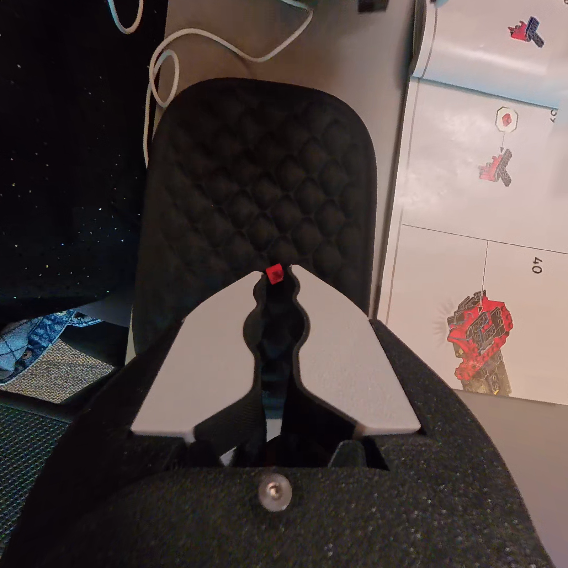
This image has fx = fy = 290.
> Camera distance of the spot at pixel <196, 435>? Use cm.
about 6.1 cm
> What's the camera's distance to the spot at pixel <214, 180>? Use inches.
about 5.9 in
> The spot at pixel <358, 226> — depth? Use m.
about 0.157 m
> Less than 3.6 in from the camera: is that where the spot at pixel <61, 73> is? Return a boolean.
false
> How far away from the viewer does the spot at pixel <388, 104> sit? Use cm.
about 18.4 cm
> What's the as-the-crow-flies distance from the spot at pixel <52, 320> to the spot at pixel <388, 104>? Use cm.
about 44.5 cm
